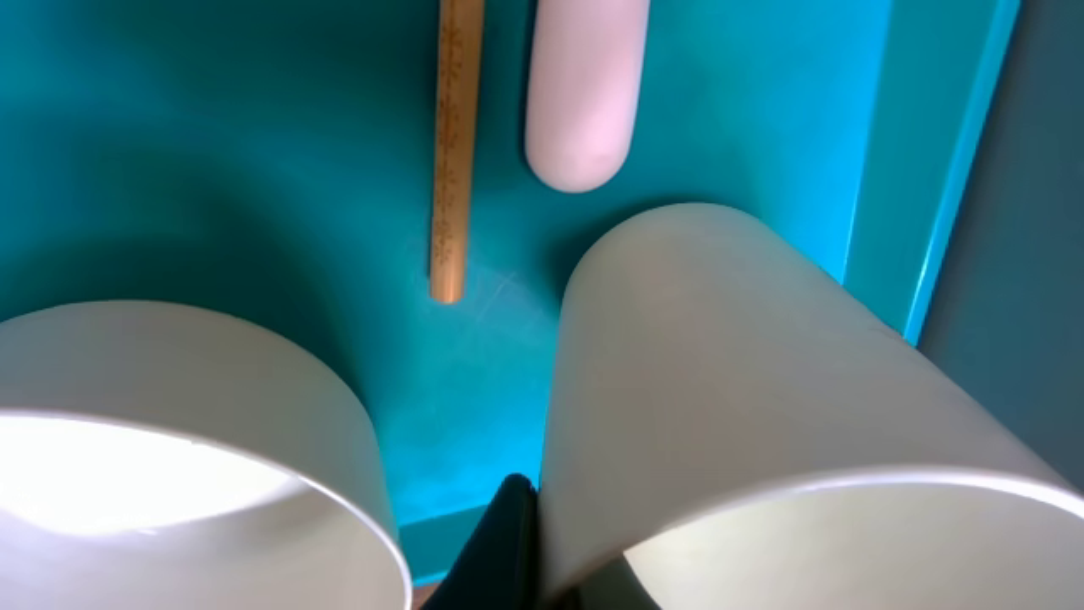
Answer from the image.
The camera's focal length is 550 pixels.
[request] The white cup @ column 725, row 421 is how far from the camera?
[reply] about 6.5 centimetres
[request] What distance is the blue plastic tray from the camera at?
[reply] about 10.8 centimetres
